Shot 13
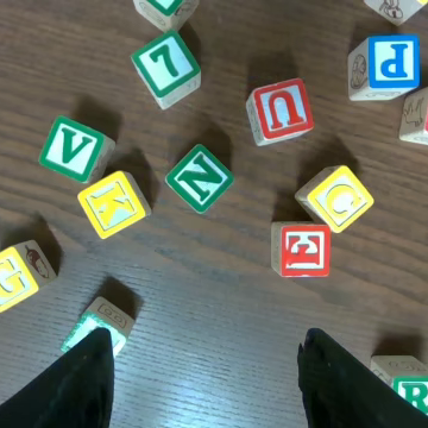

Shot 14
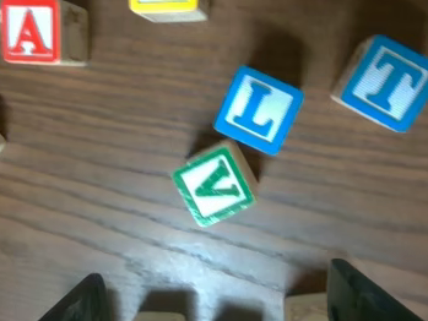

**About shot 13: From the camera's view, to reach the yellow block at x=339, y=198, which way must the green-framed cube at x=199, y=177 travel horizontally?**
Right.

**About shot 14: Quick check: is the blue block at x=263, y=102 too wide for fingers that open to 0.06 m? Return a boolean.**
False

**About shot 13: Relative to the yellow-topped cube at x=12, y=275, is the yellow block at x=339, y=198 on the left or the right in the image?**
Right.

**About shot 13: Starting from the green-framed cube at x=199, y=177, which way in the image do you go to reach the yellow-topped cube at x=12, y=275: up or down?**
Down.

